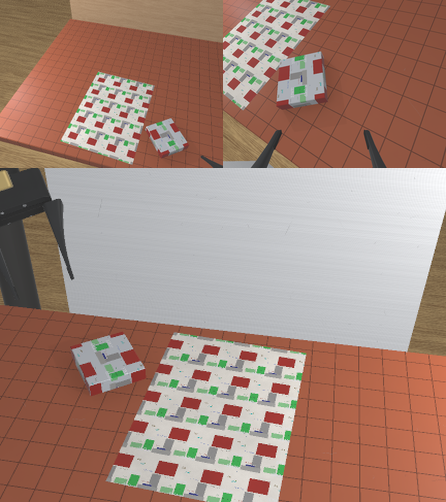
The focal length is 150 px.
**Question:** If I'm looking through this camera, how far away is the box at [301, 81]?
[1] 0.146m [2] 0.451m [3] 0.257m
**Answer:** [3]

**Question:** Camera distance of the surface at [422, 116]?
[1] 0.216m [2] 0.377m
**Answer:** [1]

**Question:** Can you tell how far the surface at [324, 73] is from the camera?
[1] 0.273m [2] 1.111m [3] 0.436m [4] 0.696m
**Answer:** [1]

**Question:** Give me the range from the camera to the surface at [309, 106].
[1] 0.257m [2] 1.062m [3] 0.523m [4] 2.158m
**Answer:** [1]

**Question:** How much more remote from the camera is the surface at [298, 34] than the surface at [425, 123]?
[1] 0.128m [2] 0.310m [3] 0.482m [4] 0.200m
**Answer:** [1]

